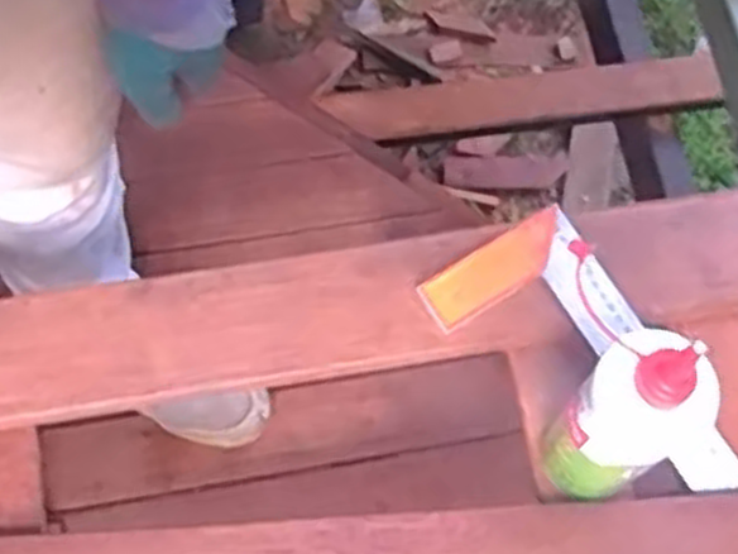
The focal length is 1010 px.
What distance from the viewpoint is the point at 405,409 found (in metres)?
1.074

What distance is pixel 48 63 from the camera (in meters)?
0.640

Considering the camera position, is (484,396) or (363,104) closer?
(484,396)

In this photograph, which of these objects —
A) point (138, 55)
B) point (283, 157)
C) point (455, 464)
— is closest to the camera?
point (138, 55)

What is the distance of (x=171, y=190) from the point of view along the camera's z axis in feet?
3.761

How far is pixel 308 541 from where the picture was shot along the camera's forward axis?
64.5 cm

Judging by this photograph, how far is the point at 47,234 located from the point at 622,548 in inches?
20.32

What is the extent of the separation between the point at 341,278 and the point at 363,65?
1345mm

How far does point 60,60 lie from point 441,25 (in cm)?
144.8

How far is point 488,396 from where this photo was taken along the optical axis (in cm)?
106.4

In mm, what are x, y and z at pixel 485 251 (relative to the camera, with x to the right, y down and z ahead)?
(82, -18, 711)

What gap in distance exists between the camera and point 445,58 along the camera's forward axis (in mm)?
1982

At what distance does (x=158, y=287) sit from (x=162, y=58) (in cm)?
16.2

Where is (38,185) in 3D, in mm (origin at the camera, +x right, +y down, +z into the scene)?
(-240, -67, 745)

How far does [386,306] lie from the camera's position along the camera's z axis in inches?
28.10

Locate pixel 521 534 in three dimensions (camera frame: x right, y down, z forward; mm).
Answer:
(96, 163, 638)

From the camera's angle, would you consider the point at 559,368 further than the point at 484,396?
No

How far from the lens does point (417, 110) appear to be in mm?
1225

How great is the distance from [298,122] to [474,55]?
0.870 m

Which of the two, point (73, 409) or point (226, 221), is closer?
point (73, 409)

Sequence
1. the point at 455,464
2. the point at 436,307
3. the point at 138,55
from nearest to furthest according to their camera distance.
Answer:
the point at 138,55 < the point at 436,307 < the point at 455,464

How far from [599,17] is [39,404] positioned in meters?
0.971

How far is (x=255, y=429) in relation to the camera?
104.2cm
